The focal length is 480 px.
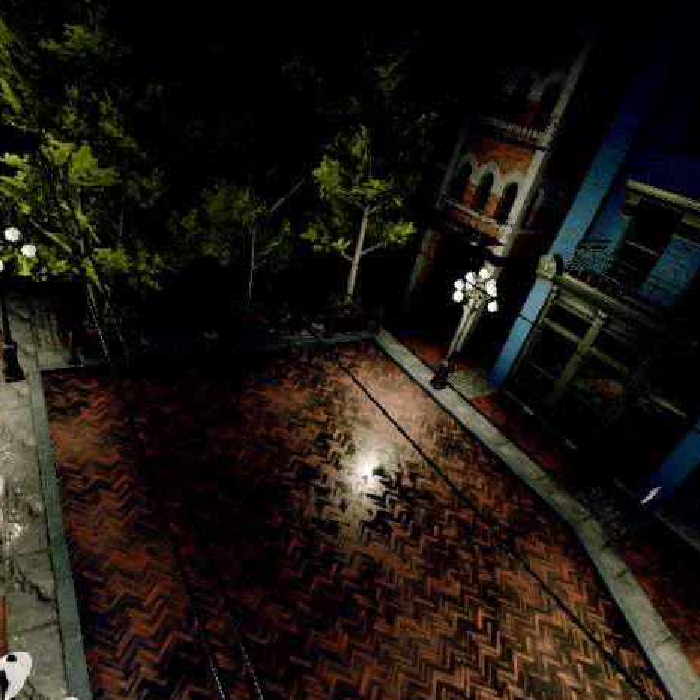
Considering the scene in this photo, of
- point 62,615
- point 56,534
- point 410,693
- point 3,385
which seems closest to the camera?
point 62,615

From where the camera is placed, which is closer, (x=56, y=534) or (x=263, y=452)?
(x=56, y=534)

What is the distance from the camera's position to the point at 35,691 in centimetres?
559

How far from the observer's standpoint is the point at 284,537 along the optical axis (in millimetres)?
8731

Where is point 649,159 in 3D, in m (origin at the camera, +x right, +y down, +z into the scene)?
(6.68, -4.20, 11.66)

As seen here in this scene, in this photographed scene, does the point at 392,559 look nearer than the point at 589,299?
Yes

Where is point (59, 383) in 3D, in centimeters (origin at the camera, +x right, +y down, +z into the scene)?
(-680, 82, 1069)

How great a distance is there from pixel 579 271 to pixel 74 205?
39.4 ft

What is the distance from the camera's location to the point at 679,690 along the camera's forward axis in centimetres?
804

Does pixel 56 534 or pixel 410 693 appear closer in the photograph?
pixel 410 693

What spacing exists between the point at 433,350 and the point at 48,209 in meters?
11.6

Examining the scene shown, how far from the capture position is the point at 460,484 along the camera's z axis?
36.8 ft

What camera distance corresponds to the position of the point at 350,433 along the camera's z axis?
11.8 m

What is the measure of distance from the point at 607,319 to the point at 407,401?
17.5ft

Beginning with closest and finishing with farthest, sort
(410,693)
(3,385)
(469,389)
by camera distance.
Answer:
(410,693) → (3,385) → (469,389)

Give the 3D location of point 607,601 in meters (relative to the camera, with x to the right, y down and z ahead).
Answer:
(4.95, 4.91, 9.41)

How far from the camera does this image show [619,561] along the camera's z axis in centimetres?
1022

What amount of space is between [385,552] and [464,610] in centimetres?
167

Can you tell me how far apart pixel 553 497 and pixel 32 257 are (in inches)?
497

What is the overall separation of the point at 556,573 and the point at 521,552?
712 mm

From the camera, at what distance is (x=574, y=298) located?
13145 mm

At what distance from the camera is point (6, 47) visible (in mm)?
13299

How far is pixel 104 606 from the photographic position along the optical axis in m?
6.83
